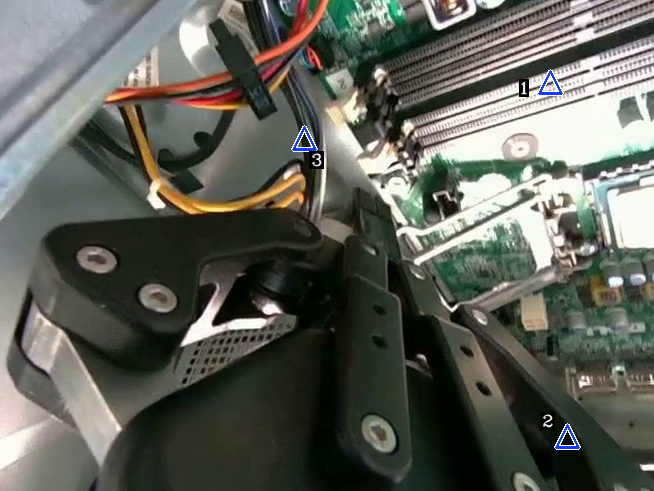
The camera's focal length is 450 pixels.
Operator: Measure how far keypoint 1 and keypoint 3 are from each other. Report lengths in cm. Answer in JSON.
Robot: {"result_cm": 7.3}
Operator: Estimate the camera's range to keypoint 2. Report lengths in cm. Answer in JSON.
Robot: {"result_cm": 9.1}
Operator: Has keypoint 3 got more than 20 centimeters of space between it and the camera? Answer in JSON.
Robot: {"result": false}
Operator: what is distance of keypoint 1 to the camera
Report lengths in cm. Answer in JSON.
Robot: {"result_cm": 12.0}
